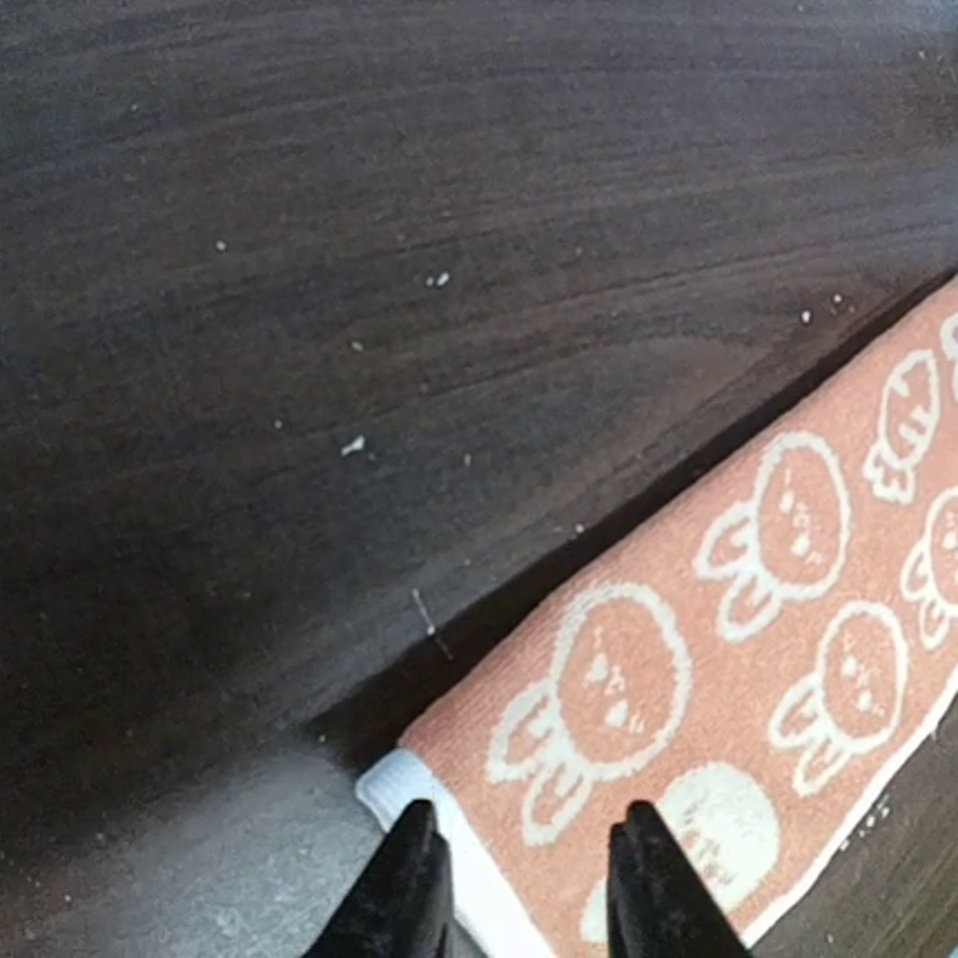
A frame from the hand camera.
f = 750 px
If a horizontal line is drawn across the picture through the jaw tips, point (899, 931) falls below it.
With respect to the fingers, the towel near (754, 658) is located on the right.
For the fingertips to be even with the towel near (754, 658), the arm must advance 9 centimetres.
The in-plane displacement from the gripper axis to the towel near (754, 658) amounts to 6 centimetres to the right and 5 centimetres down.
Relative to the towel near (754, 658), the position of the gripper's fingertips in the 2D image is lower.
